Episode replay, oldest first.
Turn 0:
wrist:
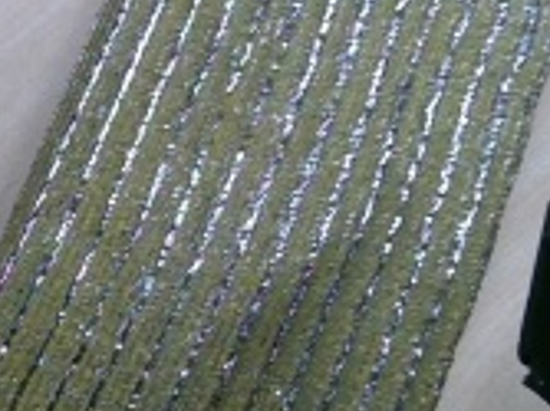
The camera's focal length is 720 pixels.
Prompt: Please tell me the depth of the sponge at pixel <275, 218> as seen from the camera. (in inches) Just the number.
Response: 5.9

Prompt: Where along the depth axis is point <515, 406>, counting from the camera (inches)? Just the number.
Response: 6.2

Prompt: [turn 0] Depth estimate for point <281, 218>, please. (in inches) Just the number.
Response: 5.9

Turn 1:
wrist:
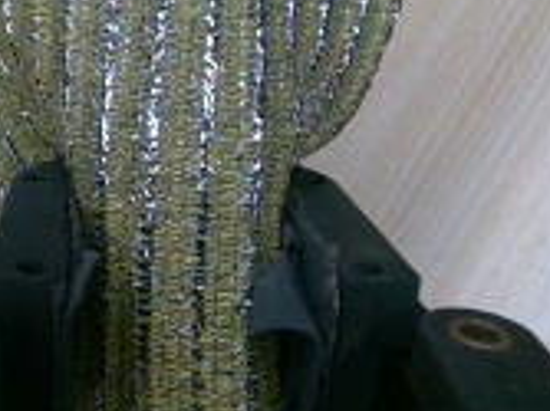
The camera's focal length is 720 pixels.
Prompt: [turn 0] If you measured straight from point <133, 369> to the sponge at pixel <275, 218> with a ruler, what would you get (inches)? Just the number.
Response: 1.6

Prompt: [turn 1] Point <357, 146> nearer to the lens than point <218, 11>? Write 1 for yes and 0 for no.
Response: 0

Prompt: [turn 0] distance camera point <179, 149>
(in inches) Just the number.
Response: 5.8

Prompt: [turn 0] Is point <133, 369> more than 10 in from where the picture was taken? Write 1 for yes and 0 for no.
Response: 0

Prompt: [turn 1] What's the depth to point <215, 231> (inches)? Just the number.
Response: 3.5

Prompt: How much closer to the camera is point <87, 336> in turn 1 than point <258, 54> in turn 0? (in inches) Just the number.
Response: 2.6

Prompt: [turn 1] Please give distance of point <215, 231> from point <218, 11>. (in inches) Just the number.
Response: 1.1

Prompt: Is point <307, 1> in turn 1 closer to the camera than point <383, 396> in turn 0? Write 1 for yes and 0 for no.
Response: 1

